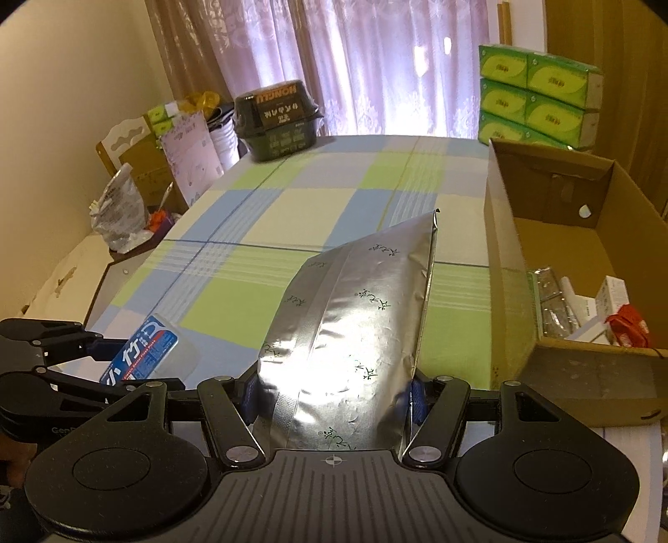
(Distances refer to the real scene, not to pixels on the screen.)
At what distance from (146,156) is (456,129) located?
146.0 cm

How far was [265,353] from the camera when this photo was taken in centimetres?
12.1

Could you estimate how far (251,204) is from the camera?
57.6cm

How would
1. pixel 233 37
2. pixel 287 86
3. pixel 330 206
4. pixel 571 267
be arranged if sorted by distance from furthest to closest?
1. pixel 233 37
2. pixel 287 86
3. pixel 330 206
4. pixel 571 267

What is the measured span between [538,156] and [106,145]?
1621mm

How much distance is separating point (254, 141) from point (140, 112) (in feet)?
5.022

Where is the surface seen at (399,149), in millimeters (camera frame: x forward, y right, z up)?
(647, 151, 315)

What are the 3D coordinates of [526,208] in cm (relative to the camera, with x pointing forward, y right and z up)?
(40.5, 29.9, 12.4)

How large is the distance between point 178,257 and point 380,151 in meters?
0.479

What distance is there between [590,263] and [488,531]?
46.3 cm

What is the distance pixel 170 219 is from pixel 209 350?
980mm

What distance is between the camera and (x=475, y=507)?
1.60 inches

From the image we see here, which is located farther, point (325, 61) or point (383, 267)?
point (325, 61)

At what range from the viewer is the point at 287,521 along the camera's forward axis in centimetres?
4.0

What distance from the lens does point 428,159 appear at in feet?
1.943

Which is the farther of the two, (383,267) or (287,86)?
(287,86)

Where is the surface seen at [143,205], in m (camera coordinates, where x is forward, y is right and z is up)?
(1.099, -0.786, 0.348)

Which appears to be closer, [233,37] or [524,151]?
[524,151]

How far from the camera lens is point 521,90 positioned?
443 millimetres

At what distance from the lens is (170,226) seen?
3.574 ft

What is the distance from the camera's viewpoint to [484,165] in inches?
21.68

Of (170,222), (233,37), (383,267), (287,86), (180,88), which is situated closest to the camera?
(383,267)

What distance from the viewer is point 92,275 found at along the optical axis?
1.033 meters
